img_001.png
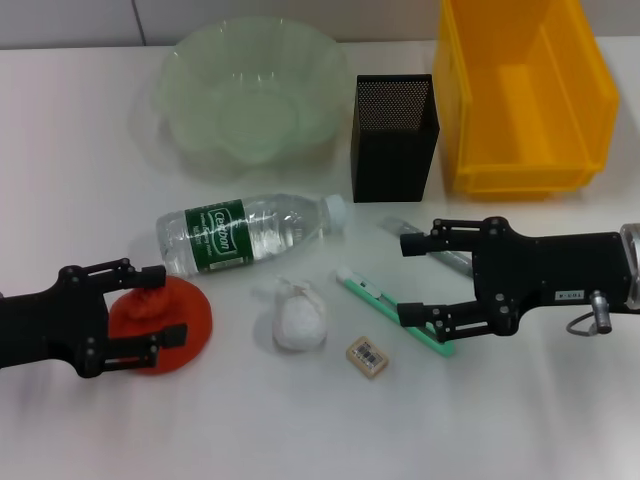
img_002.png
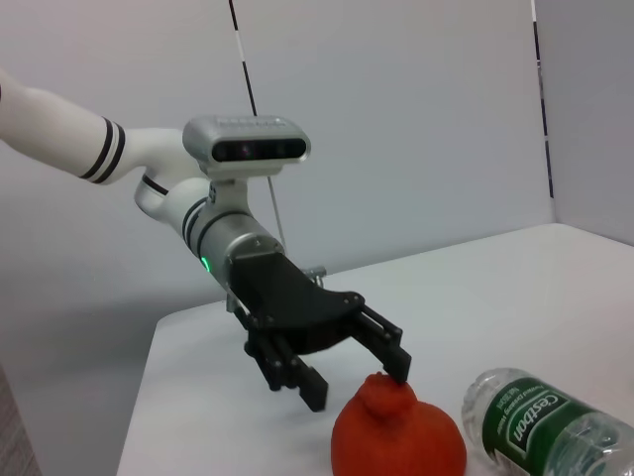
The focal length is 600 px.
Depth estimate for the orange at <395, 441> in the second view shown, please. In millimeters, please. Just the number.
359
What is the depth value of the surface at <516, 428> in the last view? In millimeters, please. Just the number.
345
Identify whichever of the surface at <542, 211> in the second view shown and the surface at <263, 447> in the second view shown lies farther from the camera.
surface at <542, 211> in the second view shown
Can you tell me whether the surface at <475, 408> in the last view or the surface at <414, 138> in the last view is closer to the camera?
surface at <475, 408> in the last view
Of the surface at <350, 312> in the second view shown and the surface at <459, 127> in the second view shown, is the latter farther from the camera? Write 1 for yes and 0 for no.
1
